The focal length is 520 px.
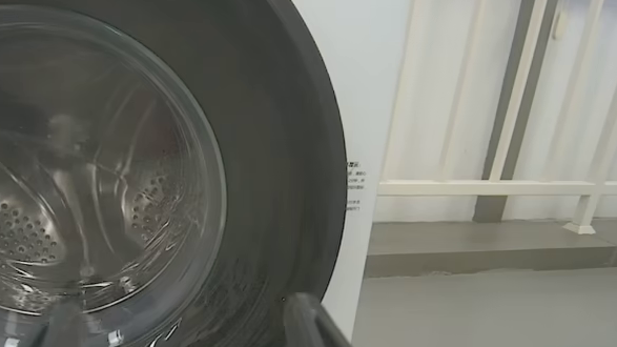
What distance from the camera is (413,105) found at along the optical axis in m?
1.651

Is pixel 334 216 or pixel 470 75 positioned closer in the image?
pixel 334 216

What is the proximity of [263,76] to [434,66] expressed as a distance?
1.336m

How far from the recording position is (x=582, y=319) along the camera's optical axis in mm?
1414

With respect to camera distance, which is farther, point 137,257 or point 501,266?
point 501,266

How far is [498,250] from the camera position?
166.2cm

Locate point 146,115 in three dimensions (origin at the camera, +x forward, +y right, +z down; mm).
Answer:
(416, -131, -48)

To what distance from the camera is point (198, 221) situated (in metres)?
0.453

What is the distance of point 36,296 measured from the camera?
440mm

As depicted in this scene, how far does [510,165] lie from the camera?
1.914 metres

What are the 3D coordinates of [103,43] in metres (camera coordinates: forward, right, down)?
(0.379, -0.151, -0.098)

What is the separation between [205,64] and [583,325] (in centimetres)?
133.3

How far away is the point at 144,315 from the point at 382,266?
1.120m

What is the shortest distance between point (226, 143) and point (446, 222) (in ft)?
5.225

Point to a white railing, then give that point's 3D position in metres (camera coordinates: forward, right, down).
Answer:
(580,64), at (1.844, 0.832, -0.325)

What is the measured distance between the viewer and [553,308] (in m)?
1.457

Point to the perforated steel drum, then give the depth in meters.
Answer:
[21, 225], 0.427 meters

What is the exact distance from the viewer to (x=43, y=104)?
396 millimetres
